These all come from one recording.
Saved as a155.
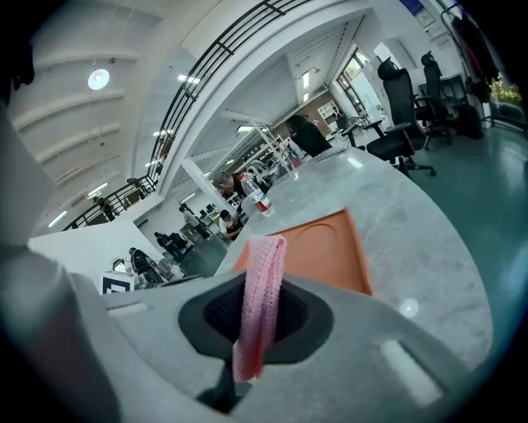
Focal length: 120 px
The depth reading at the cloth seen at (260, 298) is 6.5 centimetres.
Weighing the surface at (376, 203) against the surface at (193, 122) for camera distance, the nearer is the surface at (376, 203).
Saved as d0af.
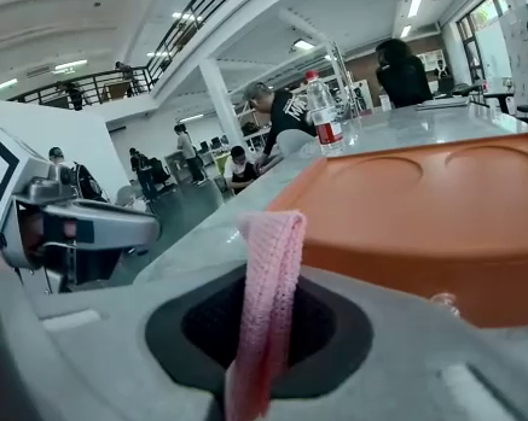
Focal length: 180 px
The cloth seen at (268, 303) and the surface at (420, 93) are 141.5 centimetres apart.
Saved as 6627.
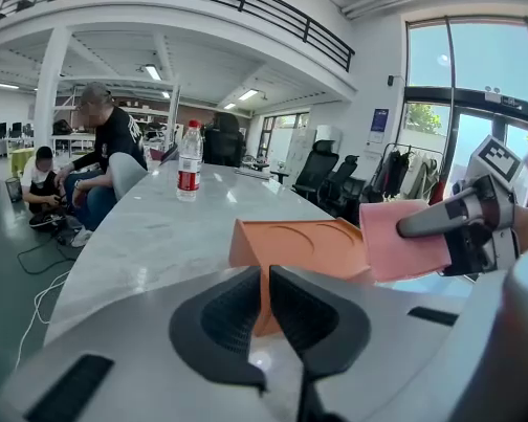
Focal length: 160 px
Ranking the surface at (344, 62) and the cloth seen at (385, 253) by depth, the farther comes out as the surface at (344, 62).
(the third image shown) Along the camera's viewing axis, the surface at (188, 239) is 29.0 centimetres out.
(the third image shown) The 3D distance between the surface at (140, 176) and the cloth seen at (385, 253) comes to 97.4 centimetres.
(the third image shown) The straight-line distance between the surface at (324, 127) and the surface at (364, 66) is 165.7 centimetres.
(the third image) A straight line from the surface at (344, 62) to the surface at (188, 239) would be 423.8 centimetres long.
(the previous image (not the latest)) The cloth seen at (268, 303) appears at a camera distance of 7.6 centimetres.
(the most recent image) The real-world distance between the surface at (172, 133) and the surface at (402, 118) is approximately 401.5 centimetres.
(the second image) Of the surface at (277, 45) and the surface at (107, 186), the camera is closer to the surface at (107, 186).
